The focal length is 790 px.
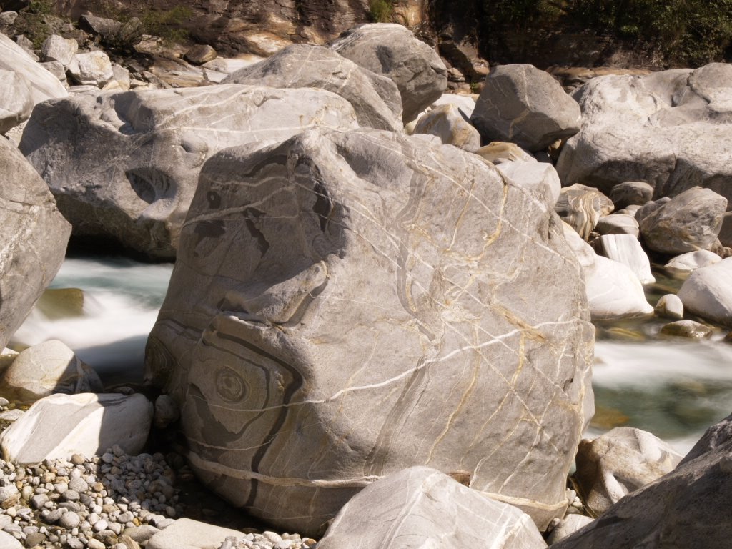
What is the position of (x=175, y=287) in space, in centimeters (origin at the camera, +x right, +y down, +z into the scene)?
(-103, 7, 430)

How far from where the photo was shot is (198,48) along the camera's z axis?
715 inches

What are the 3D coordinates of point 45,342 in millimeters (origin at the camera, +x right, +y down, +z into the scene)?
(-1824, 384, 4508)

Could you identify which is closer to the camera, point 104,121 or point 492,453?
point 492,453

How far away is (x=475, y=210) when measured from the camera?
3.88 meters

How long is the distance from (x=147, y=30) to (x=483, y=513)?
54.7ft

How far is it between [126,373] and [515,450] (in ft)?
8.30

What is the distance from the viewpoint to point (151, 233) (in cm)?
700

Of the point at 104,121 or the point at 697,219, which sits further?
the point at 697,219

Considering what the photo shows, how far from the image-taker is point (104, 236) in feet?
24.3

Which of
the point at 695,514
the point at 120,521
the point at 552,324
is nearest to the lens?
the point at 695,514

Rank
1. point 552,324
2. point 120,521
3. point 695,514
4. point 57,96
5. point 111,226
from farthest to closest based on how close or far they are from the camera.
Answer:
point 57,96 > point 111,226 > point 552,324 > point 120,521 > point 695,514

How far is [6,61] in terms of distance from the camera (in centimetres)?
881

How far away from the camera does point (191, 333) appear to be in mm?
4070

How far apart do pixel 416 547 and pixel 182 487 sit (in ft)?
5.14

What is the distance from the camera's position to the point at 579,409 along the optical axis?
4090 mm

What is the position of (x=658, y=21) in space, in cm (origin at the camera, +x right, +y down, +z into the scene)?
(745, -646, 2022)

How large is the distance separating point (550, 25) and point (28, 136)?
55.4 ft

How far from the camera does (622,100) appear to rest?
41.8ft

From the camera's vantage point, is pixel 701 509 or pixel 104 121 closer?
pixel 701 509

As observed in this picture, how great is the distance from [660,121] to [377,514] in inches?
440

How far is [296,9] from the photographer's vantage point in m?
20.4

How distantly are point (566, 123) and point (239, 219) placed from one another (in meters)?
9.17
